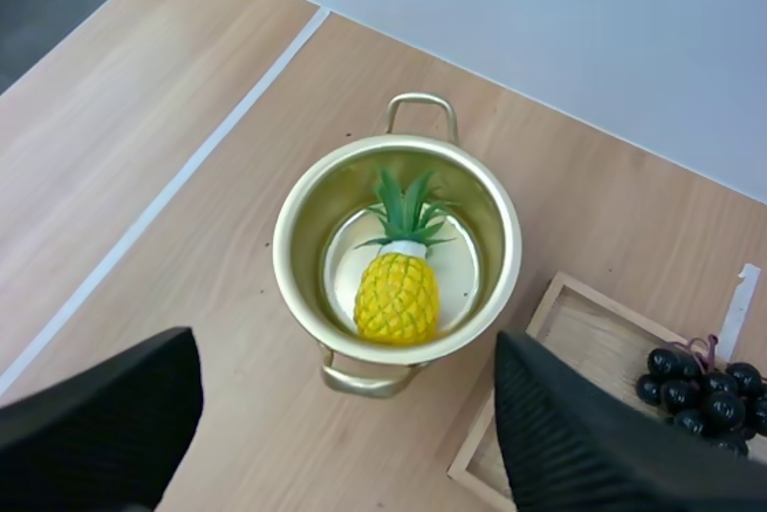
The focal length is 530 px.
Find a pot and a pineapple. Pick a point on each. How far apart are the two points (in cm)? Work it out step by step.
Pot: at (323, 225), depth ≈ 41.1 cm
Pineapple: at (398, 294), depth ≈ 35.3 cm
Offset across the image ≈ 7.4 cm
Depth offset = 41.1 − 35.3 = 5.8 cm
Distance = √(offset across the image² + depth offset²) = √(7.4² + 5.8²) = 9.4 cm
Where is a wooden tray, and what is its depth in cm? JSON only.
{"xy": [600, 338], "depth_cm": 38.3}
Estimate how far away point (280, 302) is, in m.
0.414
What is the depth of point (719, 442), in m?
0.296
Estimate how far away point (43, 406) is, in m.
0.075
